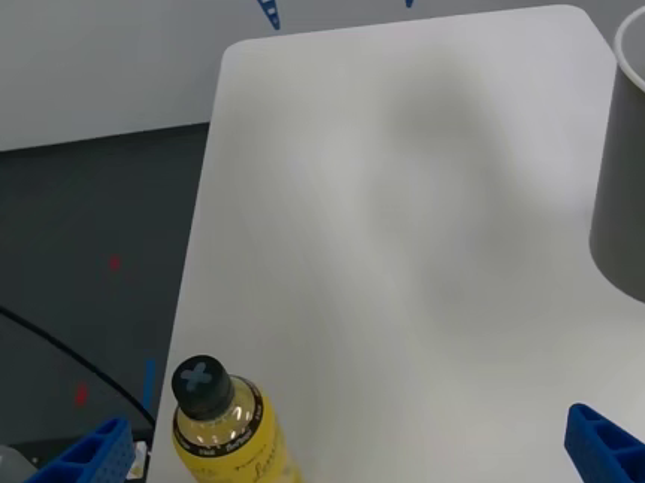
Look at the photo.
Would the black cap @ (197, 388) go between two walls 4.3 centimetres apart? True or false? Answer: true
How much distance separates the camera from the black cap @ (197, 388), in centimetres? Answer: The black cap @ (197, 388) sits about 31.9 centimetres away.
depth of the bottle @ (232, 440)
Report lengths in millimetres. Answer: Around 337 millimetres.
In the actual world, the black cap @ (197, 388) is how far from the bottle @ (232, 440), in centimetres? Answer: My estimate is 4.2 centimetres.
